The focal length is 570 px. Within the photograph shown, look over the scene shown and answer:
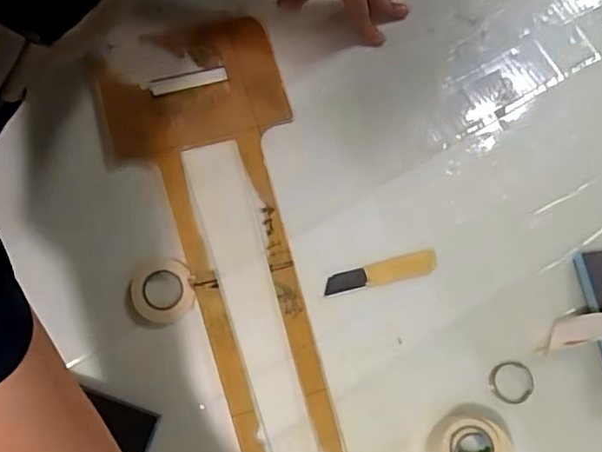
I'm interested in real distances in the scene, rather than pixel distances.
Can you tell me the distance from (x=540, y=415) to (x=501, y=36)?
35.7 cm

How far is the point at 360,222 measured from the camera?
20.08 inches

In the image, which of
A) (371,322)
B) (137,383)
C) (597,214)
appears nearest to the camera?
(137,383)

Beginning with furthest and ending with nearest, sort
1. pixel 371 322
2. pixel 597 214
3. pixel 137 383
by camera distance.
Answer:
pixel 597 214, pixel 371 322, pixel 137 383

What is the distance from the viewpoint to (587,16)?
0.62m

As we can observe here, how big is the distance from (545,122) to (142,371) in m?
0.43

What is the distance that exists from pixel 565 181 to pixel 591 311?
0.407 feet

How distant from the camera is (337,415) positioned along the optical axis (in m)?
0.47

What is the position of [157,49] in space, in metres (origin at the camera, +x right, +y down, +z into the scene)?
(-0.134, -0.164, 0.530)

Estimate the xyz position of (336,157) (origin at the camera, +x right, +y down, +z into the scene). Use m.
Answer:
(0.031, -0.061, 0.531)

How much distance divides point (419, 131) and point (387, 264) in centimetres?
13.6

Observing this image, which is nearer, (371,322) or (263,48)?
(371,322)

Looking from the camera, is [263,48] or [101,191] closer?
[101,191]

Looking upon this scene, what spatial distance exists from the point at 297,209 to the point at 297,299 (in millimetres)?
80

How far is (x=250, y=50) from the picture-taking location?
1.803 feet

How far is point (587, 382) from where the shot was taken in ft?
1.65

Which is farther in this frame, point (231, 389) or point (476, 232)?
point (476, 232)

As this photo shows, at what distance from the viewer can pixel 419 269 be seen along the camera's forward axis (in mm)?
507

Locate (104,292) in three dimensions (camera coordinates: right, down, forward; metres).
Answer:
(-0.167, 0.056, 0.468)

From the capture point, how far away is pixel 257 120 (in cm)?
52.4

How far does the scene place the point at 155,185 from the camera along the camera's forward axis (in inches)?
19.77

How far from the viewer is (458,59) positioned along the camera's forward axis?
58.2 centimetres

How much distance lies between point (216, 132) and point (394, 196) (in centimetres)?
17.0
